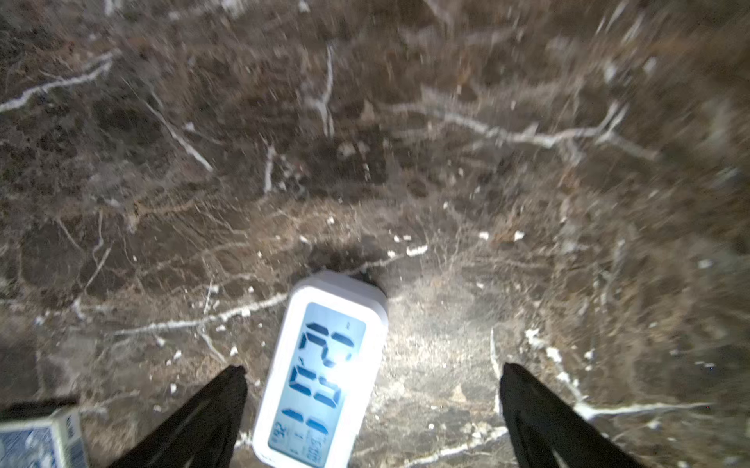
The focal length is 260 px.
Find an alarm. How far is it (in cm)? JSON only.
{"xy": [334, 327], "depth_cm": 19.0}
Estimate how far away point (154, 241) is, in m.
0.245
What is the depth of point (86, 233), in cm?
24.8
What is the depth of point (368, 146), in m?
0.230
